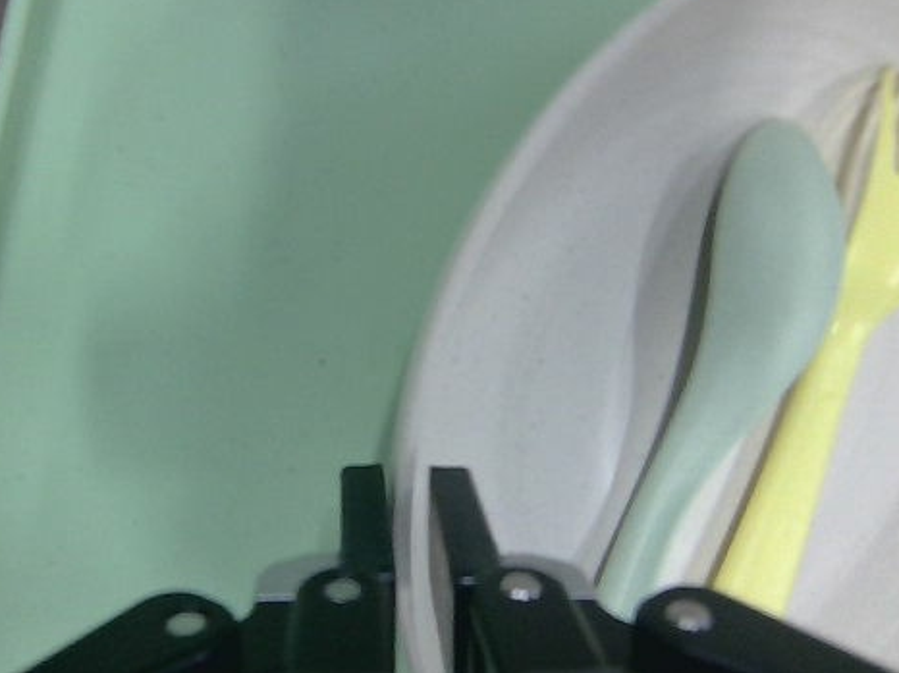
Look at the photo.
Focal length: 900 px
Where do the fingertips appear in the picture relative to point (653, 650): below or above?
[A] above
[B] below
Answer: A
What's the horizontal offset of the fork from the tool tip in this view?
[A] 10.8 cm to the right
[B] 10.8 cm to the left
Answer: A
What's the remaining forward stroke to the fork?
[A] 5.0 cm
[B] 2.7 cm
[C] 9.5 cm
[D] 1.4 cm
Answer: A
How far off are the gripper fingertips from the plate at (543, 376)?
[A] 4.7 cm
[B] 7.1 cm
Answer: A
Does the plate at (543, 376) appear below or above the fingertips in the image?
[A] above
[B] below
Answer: A
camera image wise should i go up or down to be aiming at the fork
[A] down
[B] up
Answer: B
